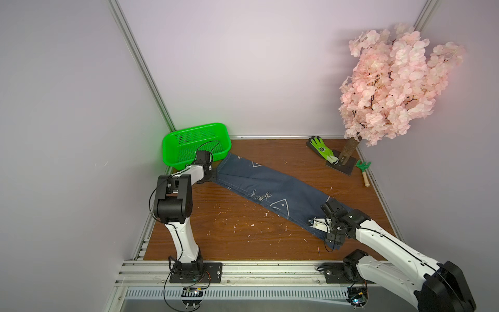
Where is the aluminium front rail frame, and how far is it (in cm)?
(240, 279), 74.3 cm
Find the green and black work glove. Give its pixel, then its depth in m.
(327, 154), 1.118 m
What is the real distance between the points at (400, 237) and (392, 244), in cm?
52.9
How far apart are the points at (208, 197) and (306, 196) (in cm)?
50.4
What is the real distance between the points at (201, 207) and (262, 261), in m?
0.380
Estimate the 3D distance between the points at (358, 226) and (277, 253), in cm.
37.9
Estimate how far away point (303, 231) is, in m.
0.856
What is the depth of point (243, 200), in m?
0.957
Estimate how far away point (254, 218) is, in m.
0.896
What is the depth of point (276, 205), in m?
0.917
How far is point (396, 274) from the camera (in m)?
0.530
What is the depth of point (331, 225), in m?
0.720
